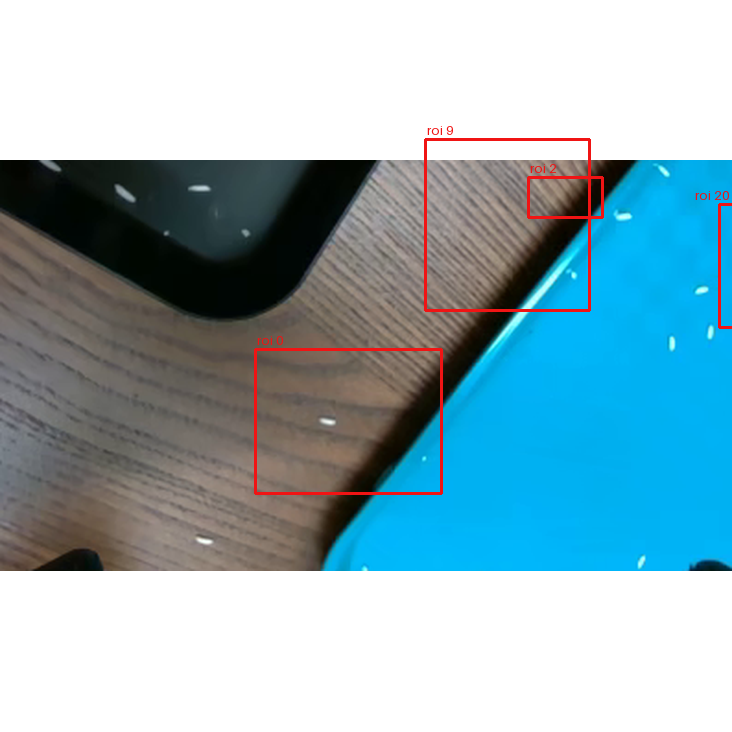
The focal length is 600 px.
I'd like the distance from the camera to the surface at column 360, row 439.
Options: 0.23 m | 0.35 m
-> 0.23 m
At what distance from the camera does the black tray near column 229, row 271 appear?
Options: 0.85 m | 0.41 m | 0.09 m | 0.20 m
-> 0.20 m
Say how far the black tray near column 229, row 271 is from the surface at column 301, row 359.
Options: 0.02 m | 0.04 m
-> 0.04 m
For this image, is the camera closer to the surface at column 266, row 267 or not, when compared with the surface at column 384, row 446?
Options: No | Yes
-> Yes
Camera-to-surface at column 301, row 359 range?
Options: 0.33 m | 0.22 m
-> 0.22 m
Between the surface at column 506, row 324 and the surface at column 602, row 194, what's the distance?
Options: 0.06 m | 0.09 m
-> 0.06 m
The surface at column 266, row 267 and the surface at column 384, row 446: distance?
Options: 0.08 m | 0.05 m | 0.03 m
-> 0.08 m
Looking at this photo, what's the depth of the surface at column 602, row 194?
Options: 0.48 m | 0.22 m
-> 0.22 m
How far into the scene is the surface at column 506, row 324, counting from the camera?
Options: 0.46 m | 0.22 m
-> 0.22 m
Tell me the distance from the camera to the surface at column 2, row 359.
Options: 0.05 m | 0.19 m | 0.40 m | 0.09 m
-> 0.19 m
